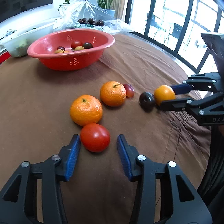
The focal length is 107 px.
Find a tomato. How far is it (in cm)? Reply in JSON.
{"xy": [95, 137], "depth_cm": 10.2}
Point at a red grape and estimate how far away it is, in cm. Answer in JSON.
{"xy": [129, 90], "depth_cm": 16.3}
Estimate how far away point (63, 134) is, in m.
0.129
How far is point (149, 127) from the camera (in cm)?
14.1
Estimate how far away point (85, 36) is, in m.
0.249
